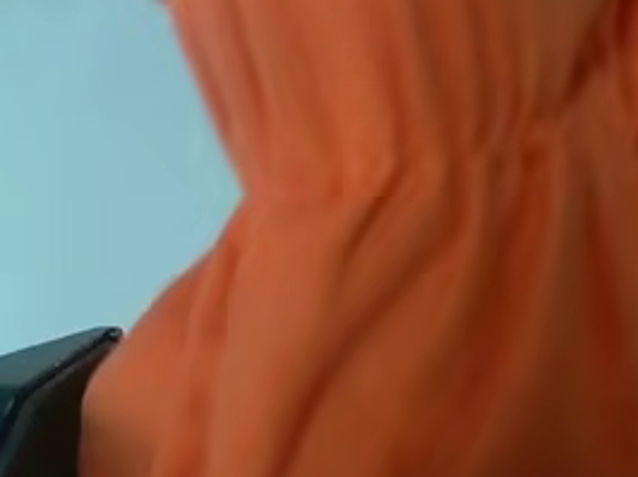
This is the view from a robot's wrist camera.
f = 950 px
the bunched fabric located at <416, 336> to point <104, 336> dist ... 0.03 meters
point <104, 336> depth from viewpoint ... 0.09 meters
the bunched fabric located at <416, 336> depth value ... 0.07 meters
estimated depth of point <423, 463> ... 0.07 meters
